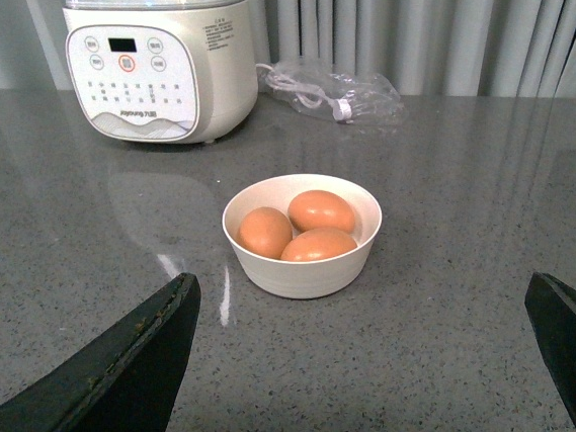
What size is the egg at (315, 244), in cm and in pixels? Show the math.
Real size ≈ 4.9 cm
Edge pixels: (283, 251), (352, 237)
Size in the image = √((352 − 283)² + (251 − 237)²) = 70 px
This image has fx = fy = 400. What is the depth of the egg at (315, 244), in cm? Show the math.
Distance = focal length × real size ÷ size in the image = 400 × 4.9 ÷ 70 = 28.0 cm
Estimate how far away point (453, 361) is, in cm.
24.3
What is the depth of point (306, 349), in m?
0.252
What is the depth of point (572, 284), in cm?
30.0
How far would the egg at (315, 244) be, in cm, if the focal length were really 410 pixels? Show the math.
Distance = focal length × real size ÷ size in the image = 410 × 4.9 ÷ 70 = 28.7 cm
